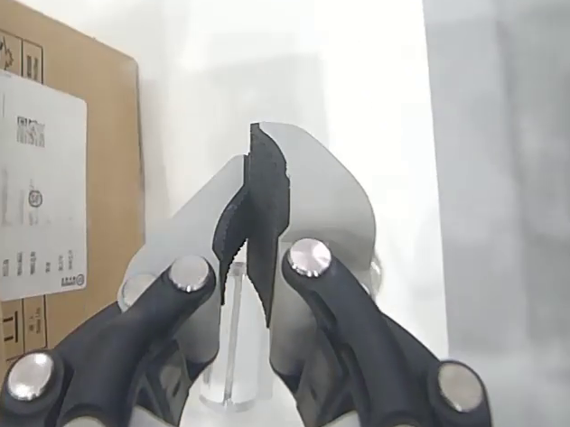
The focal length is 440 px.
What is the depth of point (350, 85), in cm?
29.8
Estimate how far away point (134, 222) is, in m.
0.339
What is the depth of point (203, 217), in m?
0.106
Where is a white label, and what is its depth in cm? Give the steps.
Pixel: (36, 124)
Edges: (37, 82), (38, 294)
Span in the image = √((38 - 37)² + (294 - 82)²) = 212 px
True span ≈ 12.8 cm
Distance from the camera = focal length × true span / span in the image = 440 × 12.8 / 212 = 26.6 cm
